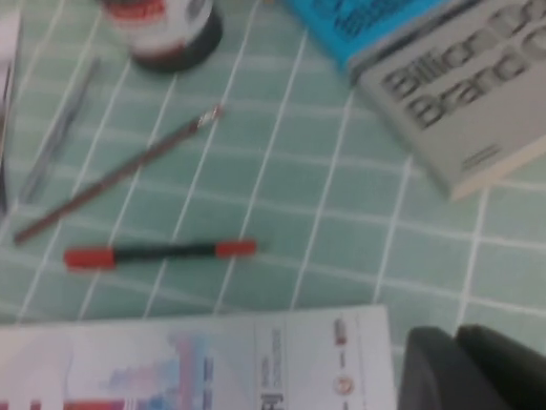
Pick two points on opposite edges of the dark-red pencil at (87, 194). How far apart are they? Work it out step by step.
Real size ≈ 19.6 cm
Edge pixels: (15, 241), (222, 108)
Apparent size = √((222 − 15)² + (241 − 108)²) = 246 px
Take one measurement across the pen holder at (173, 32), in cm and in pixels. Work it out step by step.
Real size ≈ 8.5 cm
Edge pixels: (121, 36), (222, 36)
Apparent size = 222 − 121 = 101 px
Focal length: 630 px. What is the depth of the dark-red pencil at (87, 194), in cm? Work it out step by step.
Distance from the camera = focal length × real size / apparent size = 630 × 19.6 / 246 = 50.2 cm
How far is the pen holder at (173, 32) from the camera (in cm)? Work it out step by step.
Distance from the camera = focal length × real size / apparent size = 630 × 8.5 / 101 = 53.0 cm
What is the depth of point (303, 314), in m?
0.394
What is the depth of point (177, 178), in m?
0.487
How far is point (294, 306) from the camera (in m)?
0.411
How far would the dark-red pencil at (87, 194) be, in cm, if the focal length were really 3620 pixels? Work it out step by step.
Distance from the camera = focal length × real size / apparent size = 3620 × 19.6 / 246 = 288.4 cm
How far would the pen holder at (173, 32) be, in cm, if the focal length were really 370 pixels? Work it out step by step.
Distance from the camera = focal length × real size / apparent size = 370 × 8.5 / 101 = 31.1 cm
